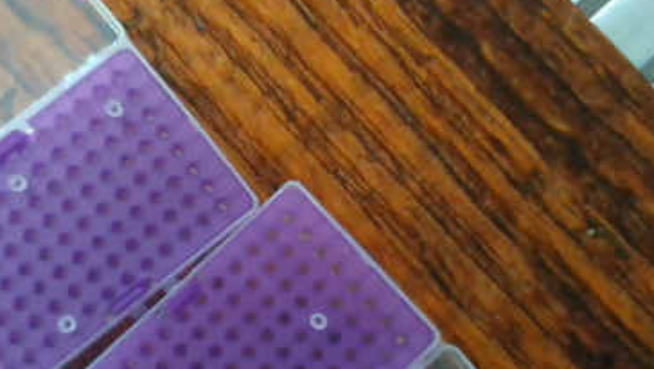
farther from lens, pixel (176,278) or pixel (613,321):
pixel (613,321)
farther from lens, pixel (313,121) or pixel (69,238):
pixel (313,121)
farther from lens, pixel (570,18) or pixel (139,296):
pixel (570,18)
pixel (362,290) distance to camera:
0.296 meters
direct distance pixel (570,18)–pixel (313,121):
0.120 meters
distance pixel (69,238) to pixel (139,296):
0.033 meters
